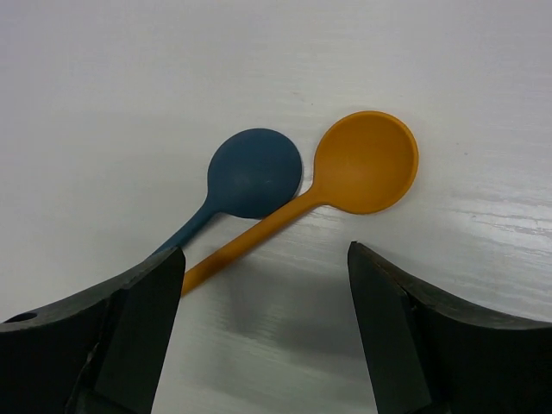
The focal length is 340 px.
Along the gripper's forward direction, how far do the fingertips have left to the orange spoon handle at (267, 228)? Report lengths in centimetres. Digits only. 1.3
